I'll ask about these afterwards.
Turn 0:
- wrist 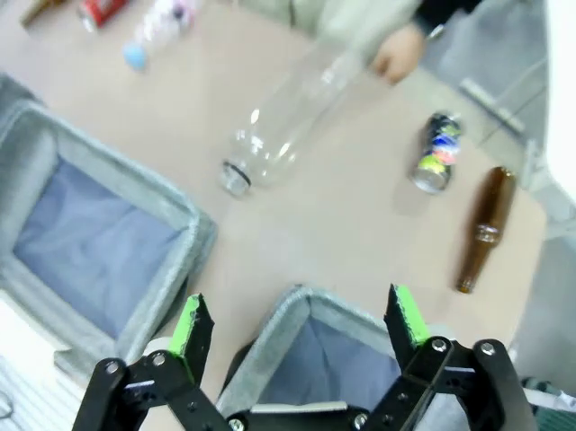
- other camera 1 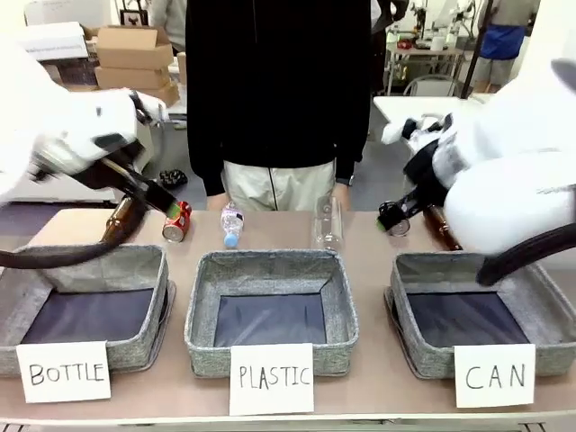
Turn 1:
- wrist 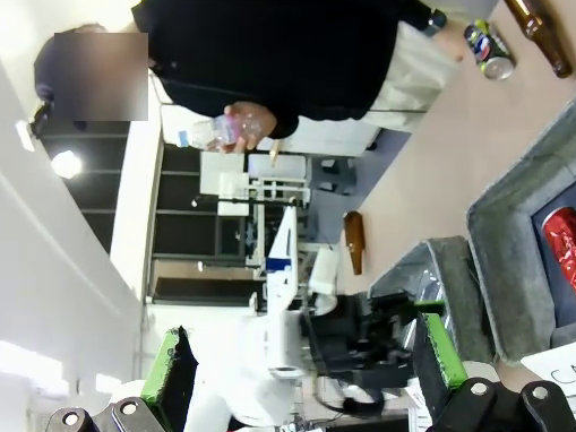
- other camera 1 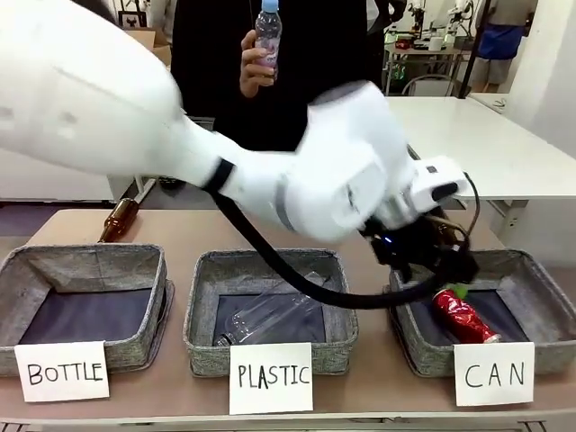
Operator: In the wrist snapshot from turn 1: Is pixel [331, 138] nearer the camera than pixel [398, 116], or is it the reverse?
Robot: pixel [398, 116]
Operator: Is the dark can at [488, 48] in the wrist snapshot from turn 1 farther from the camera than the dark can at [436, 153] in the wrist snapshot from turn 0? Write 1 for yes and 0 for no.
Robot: 1
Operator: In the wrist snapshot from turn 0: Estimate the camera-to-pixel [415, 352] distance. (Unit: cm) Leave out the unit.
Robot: 9.6
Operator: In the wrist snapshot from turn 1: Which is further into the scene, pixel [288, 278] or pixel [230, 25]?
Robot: pixel [288, 278]
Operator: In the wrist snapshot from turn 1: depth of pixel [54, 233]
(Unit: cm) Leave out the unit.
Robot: 285.6
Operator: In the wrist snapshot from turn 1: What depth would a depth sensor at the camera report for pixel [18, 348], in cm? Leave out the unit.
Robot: 209.0
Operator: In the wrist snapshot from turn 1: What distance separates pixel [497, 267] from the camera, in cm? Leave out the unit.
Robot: 51.1
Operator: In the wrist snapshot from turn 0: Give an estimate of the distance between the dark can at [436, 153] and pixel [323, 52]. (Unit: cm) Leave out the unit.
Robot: 22.9
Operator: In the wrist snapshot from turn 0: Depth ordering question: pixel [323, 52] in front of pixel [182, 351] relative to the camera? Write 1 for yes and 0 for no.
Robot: 0
